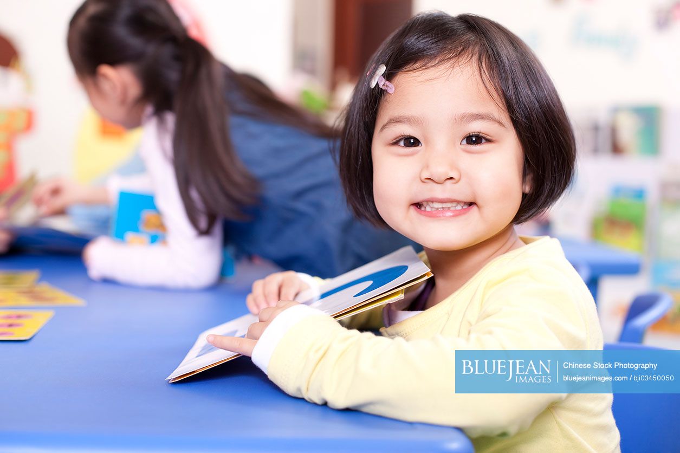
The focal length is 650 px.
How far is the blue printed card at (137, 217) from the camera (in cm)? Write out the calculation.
Edges: (109, 230), (166, 230)
True size ≈ 10.0 cm
Size in the image = 166 - 109 = 57 px
Depth = focal length × true size / size in the image = 650 × 10.0 / 57 = 114.0 cm
